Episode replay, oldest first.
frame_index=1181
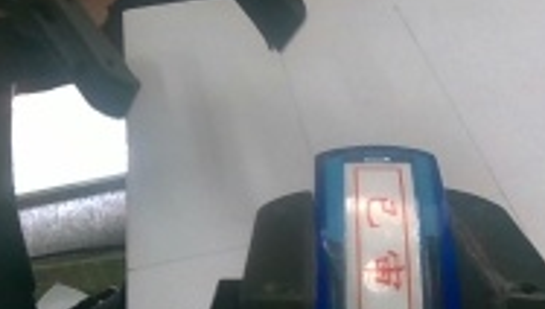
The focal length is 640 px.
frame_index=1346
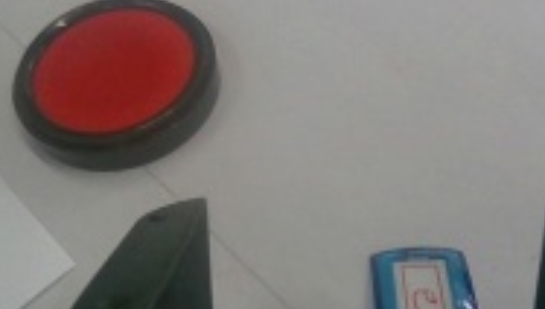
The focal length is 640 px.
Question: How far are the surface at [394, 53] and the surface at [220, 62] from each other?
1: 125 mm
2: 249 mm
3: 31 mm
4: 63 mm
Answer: 4: 63 mm

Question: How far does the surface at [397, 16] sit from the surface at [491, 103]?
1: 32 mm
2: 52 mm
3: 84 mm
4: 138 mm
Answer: 2: 52 mm

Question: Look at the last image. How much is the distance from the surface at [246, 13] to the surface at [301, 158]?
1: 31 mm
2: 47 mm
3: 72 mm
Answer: 3: 72 mm

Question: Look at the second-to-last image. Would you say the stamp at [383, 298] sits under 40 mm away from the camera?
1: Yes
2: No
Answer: 2: No

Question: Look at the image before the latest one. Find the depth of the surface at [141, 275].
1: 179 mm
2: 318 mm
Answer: 2: 318 mm

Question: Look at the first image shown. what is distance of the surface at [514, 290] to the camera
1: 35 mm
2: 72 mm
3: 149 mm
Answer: 2: 72 mm

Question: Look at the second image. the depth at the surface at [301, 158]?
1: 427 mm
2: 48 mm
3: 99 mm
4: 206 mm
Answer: 4: 206 mm

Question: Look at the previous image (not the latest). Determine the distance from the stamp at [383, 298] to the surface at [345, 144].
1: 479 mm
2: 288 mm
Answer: 2: 288 mm

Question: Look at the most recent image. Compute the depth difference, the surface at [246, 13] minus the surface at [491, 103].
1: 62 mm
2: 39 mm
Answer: 2: 39 mm

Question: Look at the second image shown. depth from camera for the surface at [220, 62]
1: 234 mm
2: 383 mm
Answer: 1: 234 mm

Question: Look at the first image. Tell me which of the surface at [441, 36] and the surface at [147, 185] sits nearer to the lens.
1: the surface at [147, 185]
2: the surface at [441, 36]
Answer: 1: the surface at [147, 185]

